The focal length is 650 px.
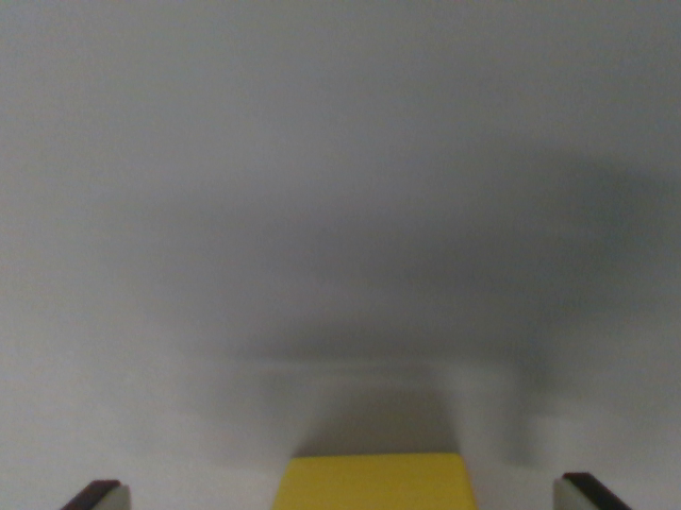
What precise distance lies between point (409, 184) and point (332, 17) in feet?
0.14

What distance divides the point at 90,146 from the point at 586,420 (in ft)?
0.47

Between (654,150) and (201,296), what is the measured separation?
11.8cm

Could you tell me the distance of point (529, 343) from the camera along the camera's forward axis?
16.5cm

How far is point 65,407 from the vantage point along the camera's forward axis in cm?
17.2

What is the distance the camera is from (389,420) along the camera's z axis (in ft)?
0.55

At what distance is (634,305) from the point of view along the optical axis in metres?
0.16

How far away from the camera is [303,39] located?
15.9 cm

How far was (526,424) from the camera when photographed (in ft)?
0.55

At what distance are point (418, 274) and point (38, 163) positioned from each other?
3.92 inches

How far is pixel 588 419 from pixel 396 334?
0.05m

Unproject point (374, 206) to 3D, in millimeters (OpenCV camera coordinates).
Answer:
(7, -14, 163)

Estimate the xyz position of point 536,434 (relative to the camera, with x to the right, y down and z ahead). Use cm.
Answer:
(4.9, 4.4, 16.7)

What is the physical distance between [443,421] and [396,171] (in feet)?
0.21

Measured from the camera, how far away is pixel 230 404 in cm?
17.0

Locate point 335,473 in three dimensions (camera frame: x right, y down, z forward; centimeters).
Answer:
(-0.2, 5.2, 16.2)

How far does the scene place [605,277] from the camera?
0.532 ft

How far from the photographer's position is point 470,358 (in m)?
0.17
